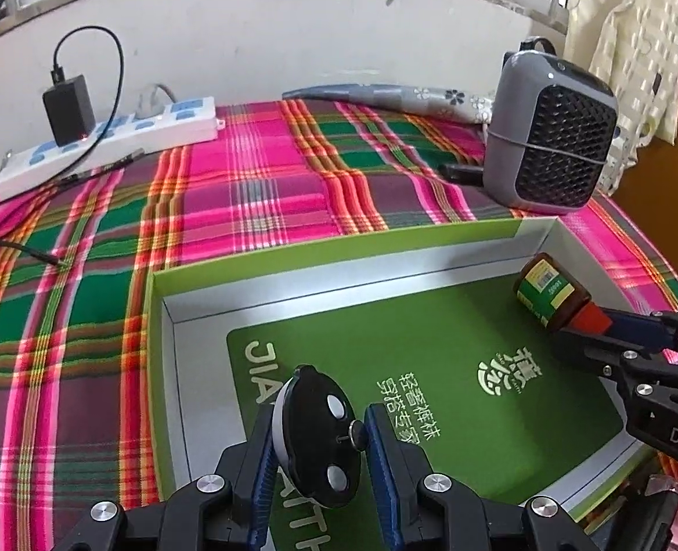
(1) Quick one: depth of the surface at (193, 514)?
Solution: 5.6 cm.
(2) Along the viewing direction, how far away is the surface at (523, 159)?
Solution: 22.6 cm.
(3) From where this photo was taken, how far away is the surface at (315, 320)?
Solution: 16.8 cm.
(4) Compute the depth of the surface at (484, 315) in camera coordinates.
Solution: 18.1 cm.
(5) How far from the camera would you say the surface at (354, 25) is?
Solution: 45.9 cm.
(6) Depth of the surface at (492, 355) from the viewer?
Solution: 16.3 cm.
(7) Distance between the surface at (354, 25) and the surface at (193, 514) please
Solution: 60.0 cm.
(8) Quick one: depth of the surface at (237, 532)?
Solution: 5.6 cm.
